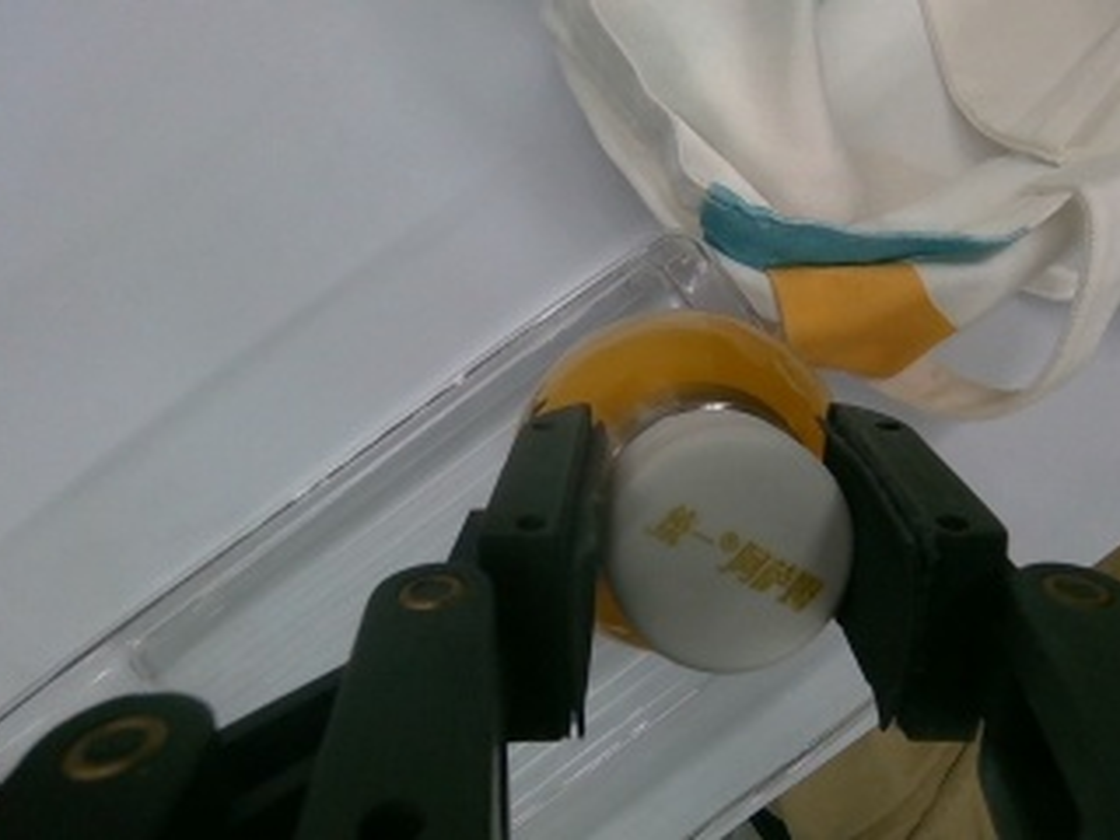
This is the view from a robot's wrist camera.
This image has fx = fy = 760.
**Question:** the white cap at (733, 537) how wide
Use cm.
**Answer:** ~2.9 centimetres

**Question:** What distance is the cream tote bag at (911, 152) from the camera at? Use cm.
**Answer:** ~29.5 centimetres

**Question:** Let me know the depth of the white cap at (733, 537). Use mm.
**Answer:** ~90 millimetres

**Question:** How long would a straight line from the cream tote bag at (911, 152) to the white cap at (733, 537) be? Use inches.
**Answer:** ~10.1 inches

